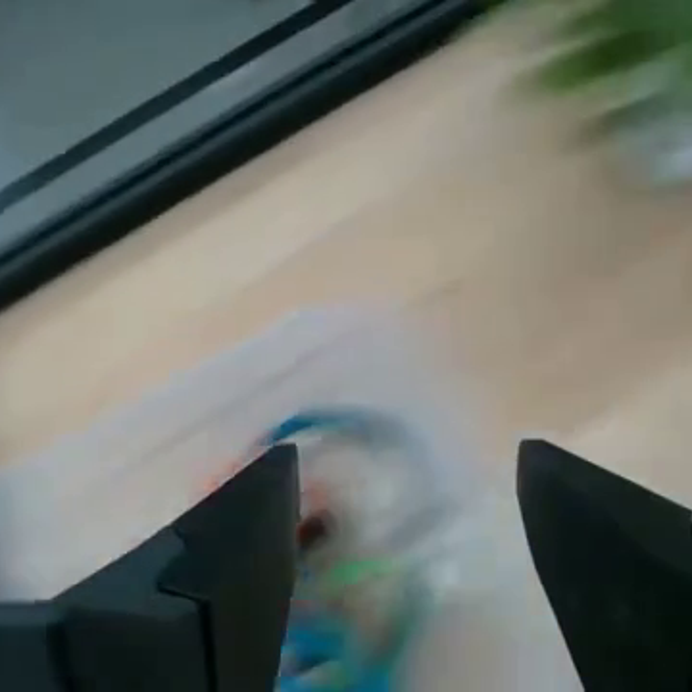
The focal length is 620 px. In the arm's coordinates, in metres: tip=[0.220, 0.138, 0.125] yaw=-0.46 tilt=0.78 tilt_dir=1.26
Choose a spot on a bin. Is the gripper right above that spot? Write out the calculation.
Bin: at (112, 504)
Spot straight below the gripper: (430, 552)
Error right in the picture ~ -0.139 m
Error up in the picture ~ 0.024 m
Picture right, in the arm's axes = (cos(yaw), sin(yaw)) = (cos(-0.46), sin(-0.46)) = (0.896, -0.444)
Picture up, in the arm's axes = (-sin(yaw), cos(yaw)) = (0.444, 0.896)
Move = error right * picture right + error up * picture up = -0.139 * (0.896, -0.444) + 0.024 * (0.444, 0.896) = (-0.114, 0.083) m
New position = tip + move = (0.220, 0.138) + (-0.114, 0.083) = (0.106, 0.221) m
Distance to move = sqrt((-0.114)**2 + 0.083**2) = 0.141 m
Lined up (within 0.02 m)? 0.141 >= 0.02, so no
